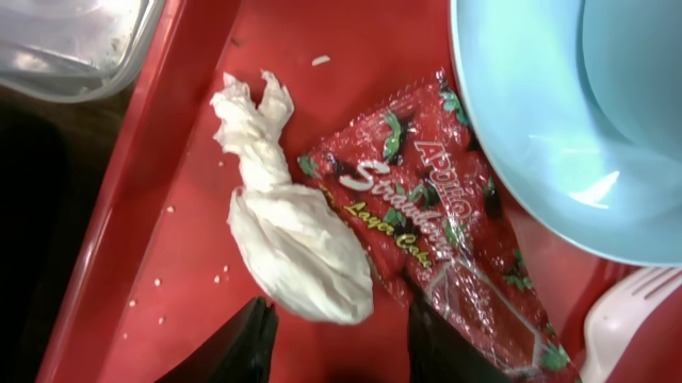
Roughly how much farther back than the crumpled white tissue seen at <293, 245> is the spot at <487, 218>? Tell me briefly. Roughly 22 mm farther from the camera.
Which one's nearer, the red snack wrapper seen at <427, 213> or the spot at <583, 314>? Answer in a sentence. The red snack wrapper seen at <427, 213> is closest.
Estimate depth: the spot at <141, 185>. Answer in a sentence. It's roughly 110 mm from the lens.
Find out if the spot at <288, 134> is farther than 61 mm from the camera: Yep
